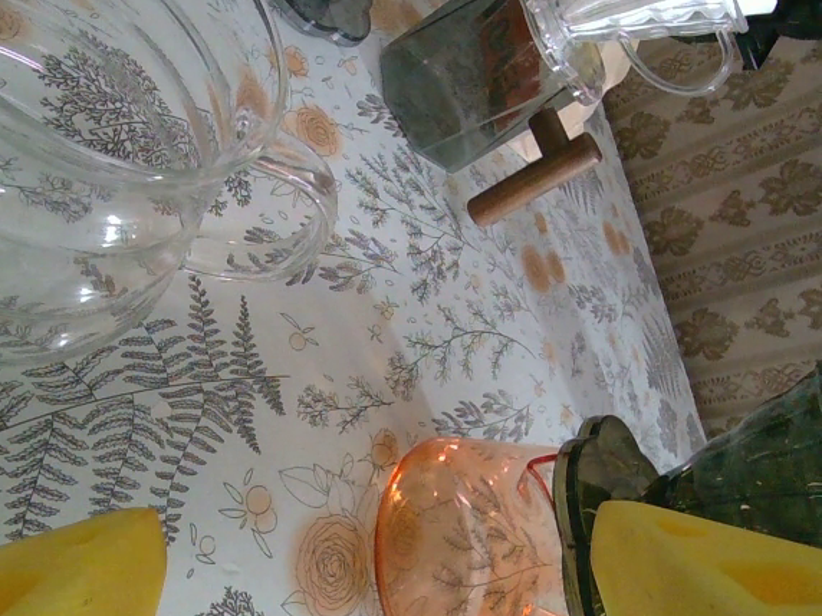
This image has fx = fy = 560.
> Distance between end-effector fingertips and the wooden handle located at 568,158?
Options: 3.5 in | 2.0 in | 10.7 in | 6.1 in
10.7 in
